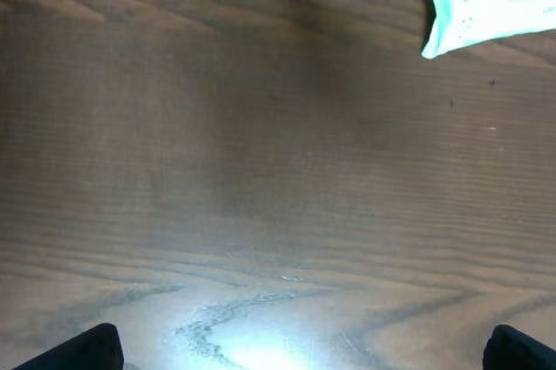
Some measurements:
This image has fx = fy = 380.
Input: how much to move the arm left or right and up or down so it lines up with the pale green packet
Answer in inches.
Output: Right 5.1 inches and up 3.0 inches.
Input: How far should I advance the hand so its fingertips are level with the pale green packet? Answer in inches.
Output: 10.0 inches.
